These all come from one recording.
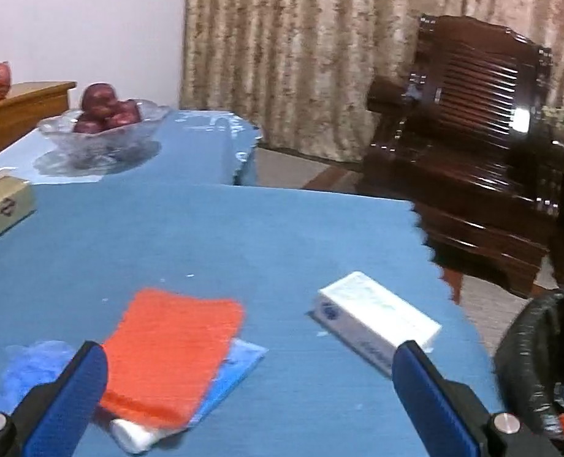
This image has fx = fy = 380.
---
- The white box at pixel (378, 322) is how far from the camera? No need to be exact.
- 12 inches.
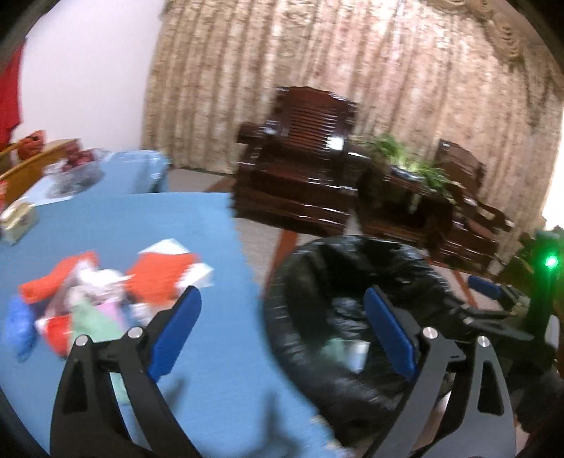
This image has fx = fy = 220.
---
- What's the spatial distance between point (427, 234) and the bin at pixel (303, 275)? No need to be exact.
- 67 inches.
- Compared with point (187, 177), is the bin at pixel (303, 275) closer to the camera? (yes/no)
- Yes.
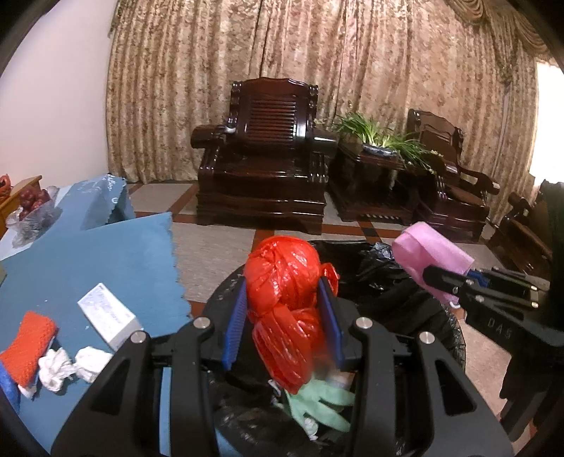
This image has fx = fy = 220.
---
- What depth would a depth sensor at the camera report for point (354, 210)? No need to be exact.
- 60 inches.
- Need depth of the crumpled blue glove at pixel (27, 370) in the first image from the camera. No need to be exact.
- 8 inches.
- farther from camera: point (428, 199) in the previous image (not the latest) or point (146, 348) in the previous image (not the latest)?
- Point (428, 199) in the previous image (not the latest).
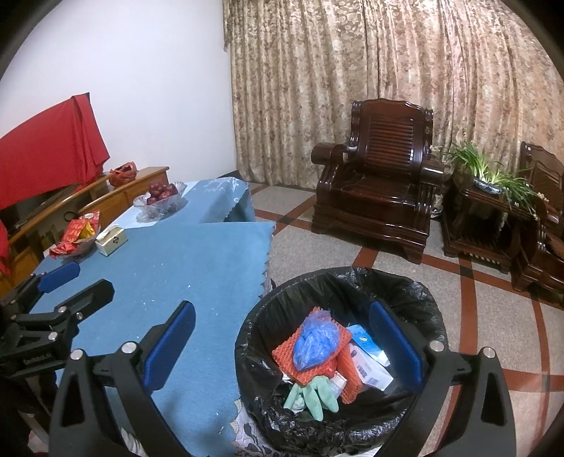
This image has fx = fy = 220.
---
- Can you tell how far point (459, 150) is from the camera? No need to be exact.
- 44 inches.
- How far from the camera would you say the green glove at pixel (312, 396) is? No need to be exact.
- 12 inches.
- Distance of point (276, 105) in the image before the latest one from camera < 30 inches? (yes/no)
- No.
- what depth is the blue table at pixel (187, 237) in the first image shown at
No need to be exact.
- 18 inches.
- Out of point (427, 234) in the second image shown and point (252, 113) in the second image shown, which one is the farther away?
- Point (252, 113) in the second image shown.
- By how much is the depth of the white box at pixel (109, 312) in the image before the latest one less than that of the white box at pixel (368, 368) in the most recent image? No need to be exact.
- 4 inches.
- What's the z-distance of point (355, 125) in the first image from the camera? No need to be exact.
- 87 inches.
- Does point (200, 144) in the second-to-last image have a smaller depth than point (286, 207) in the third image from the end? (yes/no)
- Yes.
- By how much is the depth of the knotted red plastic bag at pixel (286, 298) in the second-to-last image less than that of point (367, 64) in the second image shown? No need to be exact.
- 53 inches.
